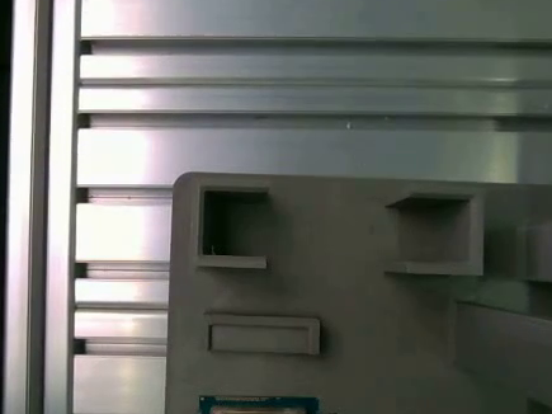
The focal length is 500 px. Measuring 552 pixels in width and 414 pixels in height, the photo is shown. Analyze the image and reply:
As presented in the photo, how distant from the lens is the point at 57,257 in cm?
25.5

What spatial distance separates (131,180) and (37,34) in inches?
3.73

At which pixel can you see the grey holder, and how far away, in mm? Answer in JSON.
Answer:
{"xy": [399, 349], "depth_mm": 255}

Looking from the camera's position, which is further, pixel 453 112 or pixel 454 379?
pixel 453 112

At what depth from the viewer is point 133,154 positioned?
0.263 meters

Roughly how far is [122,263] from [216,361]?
2.80 inches

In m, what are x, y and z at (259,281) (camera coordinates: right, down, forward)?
(-0.009, 0.038, 0.254)

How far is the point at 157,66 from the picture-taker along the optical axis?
0.269m

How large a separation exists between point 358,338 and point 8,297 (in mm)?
183

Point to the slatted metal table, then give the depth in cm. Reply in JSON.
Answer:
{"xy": [336, 57], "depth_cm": 27.6}

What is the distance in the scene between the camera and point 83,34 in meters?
0.268

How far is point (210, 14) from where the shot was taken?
0.895 ft

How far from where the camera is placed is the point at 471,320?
239 mm

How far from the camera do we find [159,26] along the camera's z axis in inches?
10.65

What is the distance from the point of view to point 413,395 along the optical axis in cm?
25.3

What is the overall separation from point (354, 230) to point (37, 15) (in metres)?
0.204

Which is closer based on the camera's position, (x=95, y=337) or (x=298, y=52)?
(x=95, y=337)

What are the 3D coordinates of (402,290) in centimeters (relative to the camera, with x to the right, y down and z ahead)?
(6.4, 4.2, 25.8)
